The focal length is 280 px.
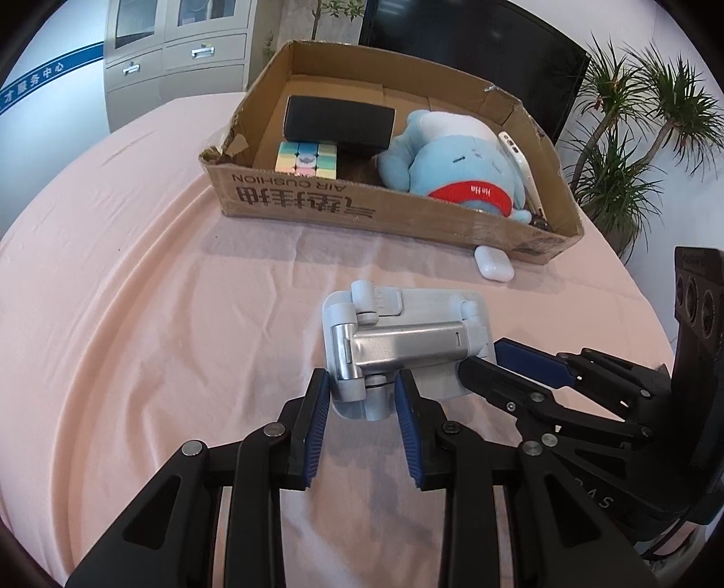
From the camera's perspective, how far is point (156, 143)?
1.176 feet

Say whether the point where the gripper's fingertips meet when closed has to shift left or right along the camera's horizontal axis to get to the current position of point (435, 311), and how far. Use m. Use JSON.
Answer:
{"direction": "right", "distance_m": 0.042}

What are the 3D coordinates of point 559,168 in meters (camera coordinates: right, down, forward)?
(0.279, -0.179, 0.280)

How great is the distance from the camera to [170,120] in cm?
45.6

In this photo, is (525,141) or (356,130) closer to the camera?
(356,130)

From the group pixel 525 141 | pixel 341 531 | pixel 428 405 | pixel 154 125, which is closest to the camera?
pixel 428 405

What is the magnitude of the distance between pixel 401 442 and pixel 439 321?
0.081 m

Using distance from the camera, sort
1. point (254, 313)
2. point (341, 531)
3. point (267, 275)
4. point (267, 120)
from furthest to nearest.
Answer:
point (267, 120) → point (267, 275) → point (254, 313) → point (341, 531)

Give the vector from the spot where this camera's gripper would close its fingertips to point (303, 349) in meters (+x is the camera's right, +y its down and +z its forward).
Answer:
(-0.037, 0.001, 0.053)

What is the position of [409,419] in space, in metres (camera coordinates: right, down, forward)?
(0.017, 0.040, 0.085)

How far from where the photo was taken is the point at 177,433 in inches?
5.02

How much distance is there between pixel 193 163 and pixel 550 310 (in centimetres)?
51.0

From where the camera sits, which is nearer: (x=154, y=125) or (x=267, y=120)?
(x=267, y=120)

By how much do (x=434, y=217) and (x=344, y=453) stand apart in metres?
0.200

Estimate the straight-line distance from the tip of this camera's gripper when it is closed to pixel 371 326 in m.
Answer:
0.022

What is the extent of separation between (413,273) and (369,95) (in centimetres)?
32.1

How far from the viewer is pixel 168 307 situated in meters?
0.179

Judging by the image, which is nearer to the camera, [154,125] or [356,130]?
[356,130]

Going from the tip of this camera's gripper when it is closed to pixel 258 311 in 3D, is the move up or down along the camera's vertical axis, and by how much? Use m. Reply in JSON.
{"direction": "up", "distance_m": 0.024}

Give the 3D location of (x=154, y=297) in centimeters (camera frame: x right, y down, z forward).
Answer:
(-16.7, 0.0, 18.1)

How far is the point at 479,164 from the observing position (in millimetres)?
216

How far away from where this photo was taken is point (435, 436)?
75 millimetres

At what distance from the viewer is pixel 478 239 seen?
0.258 meters

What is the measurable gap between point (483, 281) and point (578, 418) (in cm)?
20.3

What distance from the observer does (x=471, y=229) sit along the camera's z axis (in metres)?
0.243

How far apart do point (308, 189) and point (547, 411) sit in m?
0.215

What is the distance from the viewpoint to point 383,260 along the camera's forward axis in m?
0.251
